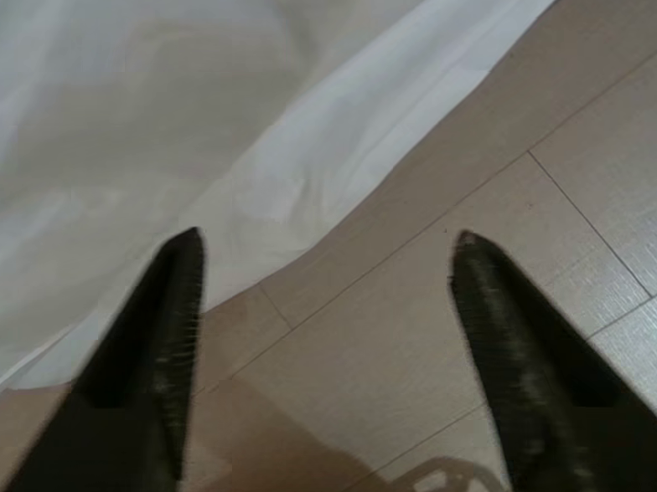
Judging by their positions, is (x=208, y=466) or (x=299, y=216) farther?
(x=208, y=466)

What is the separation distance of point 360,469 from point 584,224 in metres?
0.39

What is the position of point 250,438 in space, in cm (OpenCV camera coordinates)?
(-10.3, 25.1, 68.8)

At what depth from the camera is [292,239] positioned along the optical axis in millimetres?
333

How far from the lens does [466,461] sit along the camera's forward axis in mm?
645

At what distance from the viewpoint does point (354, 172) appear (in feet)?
1.02

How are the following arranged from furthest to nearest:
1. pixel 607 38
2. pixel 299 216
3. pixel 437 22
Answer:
pixel 607 38
pixel 299 216
pixel 437 22

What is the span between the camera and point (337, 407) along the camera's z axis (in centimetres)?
65.9

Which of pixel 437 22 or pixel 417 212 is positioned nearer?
pixel 437 22

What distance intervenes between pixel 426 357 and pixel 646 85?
1.221 feet

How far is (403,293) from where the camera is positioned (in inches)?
25.04

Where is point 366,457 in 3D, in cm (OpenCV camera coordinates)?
(4.6, 25.9, 65.5)

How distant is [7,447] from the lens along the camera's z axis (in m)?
0.79

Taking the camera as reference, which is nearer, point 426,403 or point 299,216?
point 299,216

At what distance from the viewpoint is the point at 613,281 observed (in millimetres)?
611

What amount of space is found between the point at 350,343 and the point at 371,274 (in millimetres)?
87

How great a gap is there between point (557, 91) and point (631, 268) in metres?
0.21

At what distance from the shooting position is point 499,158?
2.028ft

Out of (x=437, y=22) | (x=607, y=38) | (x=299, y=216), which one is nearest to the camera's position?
(x=437, y=22)

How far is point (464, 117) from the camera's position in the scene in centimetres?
62.6

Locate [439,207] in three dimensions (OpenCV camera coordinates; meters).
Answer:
(0.125, -0.044, 0.629)

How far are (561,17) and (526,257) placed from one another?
0.857 ft

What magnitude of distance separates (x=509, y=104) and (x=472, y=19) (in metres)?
0.36
